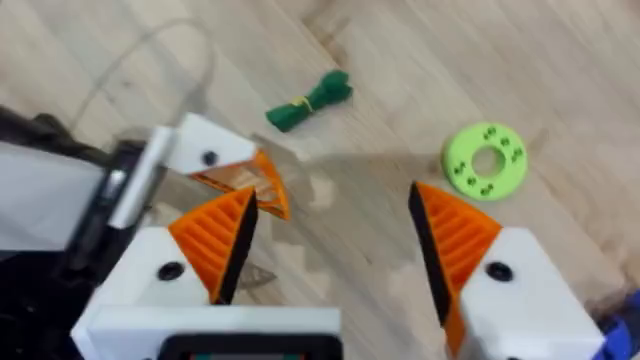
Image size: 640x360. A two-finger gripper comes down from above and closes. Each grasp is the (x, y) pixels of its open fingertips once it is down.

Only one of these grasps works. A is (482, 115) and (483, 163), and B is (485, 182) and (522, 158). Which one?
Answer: A

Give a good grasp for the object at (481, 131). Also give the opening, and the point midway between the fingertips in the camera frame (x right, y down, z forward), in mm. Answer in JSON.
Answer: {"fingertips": [[496, 122], [498, 200]], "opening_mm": 90, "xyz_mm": [199, -15, 422]}

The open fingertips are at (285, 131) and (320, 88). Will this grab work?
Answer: No

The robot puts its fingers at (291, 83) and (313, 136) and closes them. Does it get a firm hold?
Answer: Yes

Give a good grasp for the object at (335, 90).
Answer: [[300, 88], [319, 121]]

